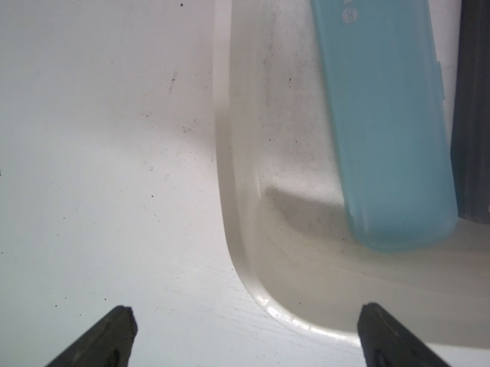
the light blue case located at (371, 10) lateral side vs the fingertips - Right.
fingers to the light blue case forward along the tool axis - 141 mm.
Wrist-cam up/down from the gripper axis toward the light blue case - Up.
